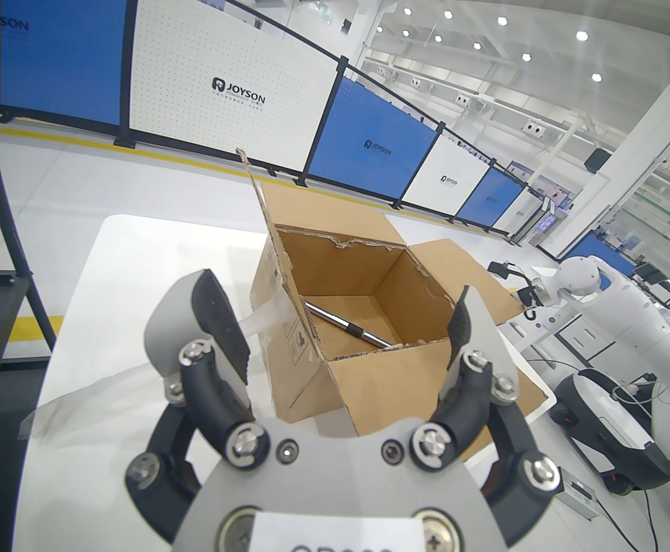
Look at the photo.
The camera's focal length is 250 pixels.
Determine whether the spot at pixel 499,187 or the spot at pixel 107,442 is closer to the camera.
the spot at pixel 107,442
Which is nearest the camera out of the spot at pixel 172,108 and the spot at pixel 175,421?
the spot at pixel 175,421
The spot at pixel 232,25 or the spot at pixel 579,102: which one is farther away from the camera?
the spot at pixel 579,102
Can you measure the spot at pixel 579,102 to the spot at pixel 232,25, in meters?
roughly 6.29 m
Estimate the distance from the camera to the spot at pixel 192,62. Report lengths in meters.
roughly 1.63 m
